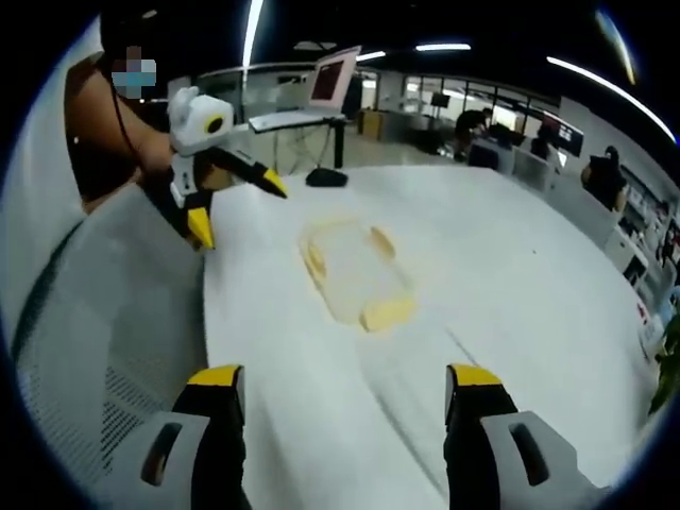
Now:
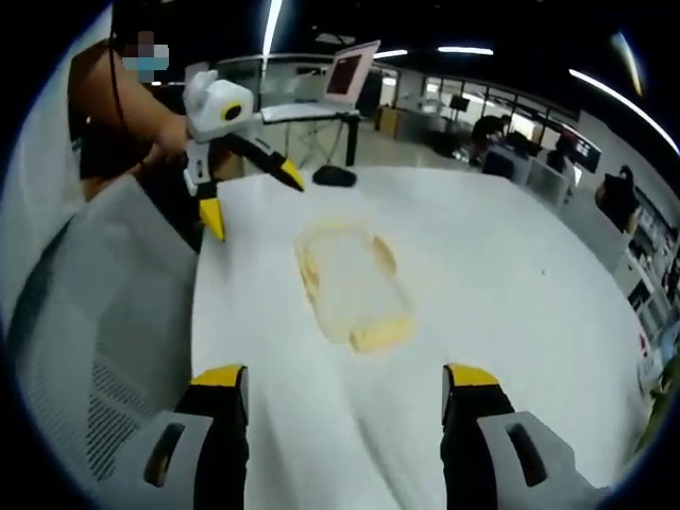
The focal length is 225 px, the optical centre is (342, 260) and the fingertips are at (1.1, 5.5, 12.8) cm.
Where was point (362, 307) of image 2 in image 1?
[368, 290]
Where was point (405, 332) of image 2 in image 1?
[409, 310]
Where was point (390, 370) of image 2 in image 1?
[399, 346]
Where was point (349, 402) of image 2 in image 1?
[364, 378]
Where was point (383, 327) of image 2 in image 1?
[388, 307]
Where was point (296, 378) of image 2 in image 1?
[312, 360]
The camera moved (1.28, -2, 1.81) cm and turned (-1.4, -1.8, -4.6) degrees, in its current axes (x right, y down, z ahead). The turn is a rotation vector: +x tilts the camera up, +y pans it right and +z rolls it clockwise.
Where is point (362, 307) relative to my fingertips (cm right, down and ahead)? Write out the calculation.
Match in image 1: (368, 290)
Lens distortion: small
Corrected for the turn = (368, 290) rotated by (1.4, 1.8, 4.6) degrees = (373, 287)
Parallax in y = 287 - 307 = -20 px
Pixels from centre = 287 - 260 = 27 px
Depth = (focal length · move down - pixels from centre · move ahead) / parallax = (225 · (-2) - 27 · 1.81) / (-20) = (-450 - 48.87) / (-20) = -498.87 / (-20) = 24.9 cm
Right of the camera = (x - centre x) · depth / focal length = (362 - 342) · 24.9 / 225 = 2.2 cm
Down from the camera = (y - centre y) · depth / focal length = (307 - 260) · 24.9 / 225 = 5.2 cm
Offset = (right, down, depth) - fingertips = (2.2, 5.2, 24.9) - (1.1, 5.5, 12.8) = (1.1, -0.3, 12.1) cm
Between the fingers? no
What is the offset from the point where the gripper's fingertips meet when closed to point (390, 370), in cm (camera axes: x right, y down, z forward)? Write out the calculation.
Match in image 1: (399, 346)
Lens distortion: too large to triangulate
Estimated depth ≈ 19.7 cm
Right of the camera ≈ 4.6 cm
Down from the camera ≈ 10.6 cm
Offset = (right, down, depth) - fingertips = (4.6, 10.6, 19.7) - (1.1, 5.5, 12.8) = (3.5, 5.1, 6.9) cm
Between the fingers? no
